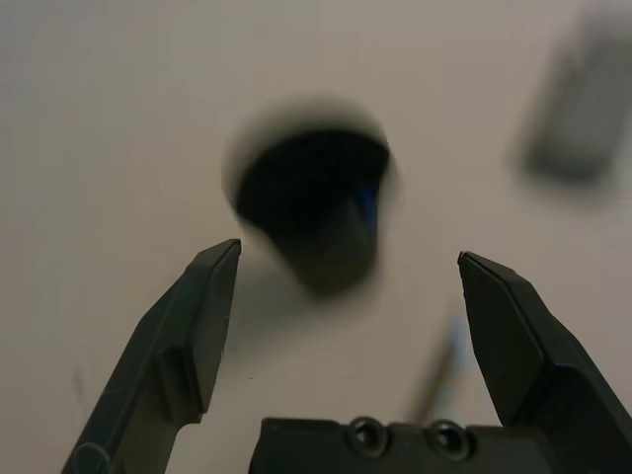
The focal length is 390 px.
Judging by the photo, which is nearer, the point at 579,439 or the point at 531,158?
the point at 579,439

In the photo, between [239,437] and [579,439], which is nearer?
[579,439]

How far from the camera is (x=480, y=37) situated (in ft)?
1.228

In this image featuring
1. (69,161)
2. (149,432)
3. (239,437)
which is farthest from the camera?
(69,161)

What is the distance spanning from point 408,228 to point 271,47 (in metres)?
0.271

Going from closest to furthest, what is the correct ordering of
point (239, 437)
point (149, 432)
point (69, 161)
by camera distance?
point (149, 432) → point (239, 437) → point (69, 161)

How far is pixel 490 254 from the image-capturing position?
0.279 m

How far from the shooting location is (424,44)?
38.5cm

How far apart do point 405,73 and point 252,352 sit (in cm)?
28.9

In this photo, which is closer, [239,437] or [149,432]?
[149,432]

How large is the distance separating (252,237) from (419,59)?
0.236 metres

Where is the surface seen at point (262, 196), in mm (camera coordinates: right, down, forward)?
(-27, -22, 199)

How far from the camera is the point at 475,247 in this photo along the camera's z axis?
0.284m

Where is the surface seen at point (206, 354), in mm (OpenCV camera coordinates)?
(-25, 27, 90)

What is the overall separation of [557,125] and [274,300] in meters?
0.264

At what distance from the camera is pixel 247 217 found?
0.202 metres

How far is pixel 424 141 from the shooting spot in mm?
334

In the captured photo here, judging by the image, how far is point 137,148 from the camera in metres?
0.406

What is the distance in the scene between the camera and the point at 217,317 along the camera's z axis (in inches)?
3.98

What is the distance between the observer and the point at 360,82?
14.98 inches

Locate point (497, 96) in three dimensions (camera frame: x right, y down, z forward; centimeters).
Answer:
(16.0, -12.6, 34.2)

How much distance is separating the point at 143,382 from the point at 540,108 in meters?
0.367

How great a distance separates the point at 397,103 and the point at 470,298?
284 mm
